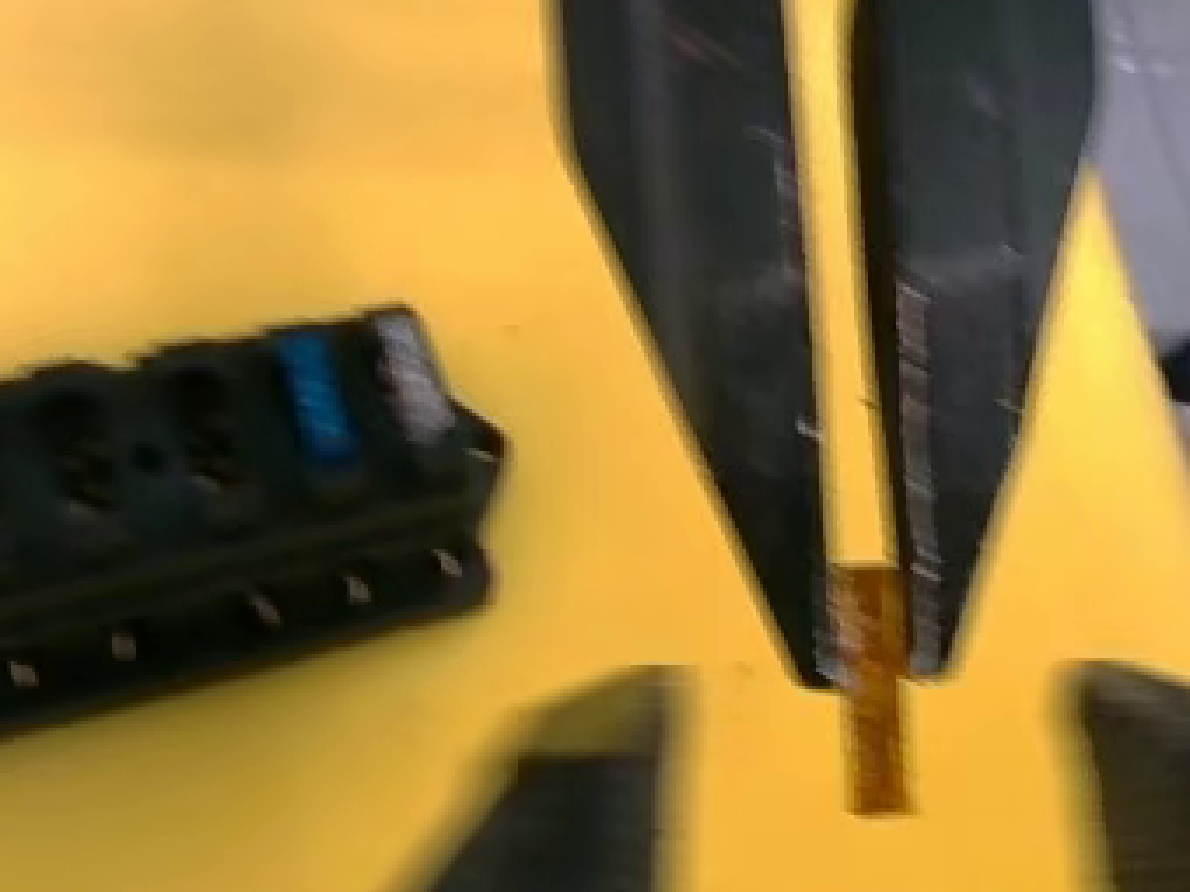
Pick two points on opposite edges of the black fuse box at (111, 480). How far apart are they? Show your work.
Actual size: about 4.6 cm
Edges: (92, 365), (147, 689)
Size in the image = sqrt((147 - 92)^2 + (689 - 365)^2) = 329 px
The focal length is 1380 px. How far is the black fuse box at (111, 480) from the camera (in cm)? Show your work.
Distance from the camera = focal length * actual size / size in the image = 1380 * 4.6 / 329 = 19.3 cm
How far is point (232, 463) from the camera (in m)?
0.191
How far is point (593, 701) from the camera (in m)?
0.093
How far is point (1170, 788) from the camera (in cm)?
7.9
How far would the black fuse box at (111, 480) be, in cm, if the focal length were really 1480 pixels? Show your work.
Distance from the camera = focal length * actual size / size in the image = 1480 * 4.6 / 329 = 20.7 cm
